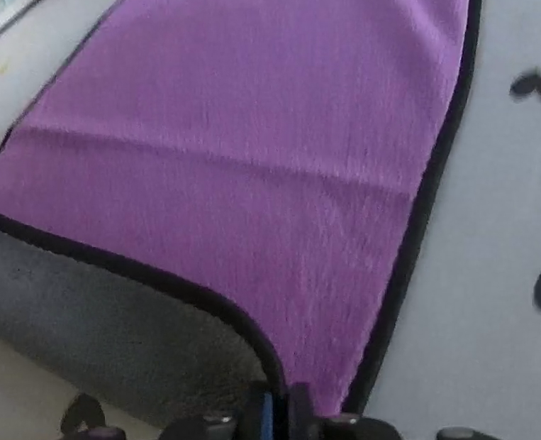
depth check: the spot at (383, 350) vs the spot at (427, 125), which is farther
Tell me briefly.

Looks like the spot at (427, 125).

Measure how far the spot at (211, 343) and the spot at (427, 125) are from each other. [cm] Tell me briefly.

Around 15.6 centimetres.

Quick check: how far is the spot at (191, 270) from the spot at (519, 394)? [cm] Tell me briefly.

About 15.2 centimetres apart.

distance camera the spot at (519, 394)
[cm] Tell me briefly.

Depth: 17.4 centimetres.

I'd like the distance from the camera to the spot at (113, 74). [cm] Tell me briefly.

35.0 centimetres.

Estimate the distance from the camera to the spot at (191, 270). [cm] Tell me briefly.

Roughly 24.1 centimetres from the viewpoint.

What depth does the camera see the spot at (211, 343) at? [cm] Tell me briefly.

16.1 centimetres or so.

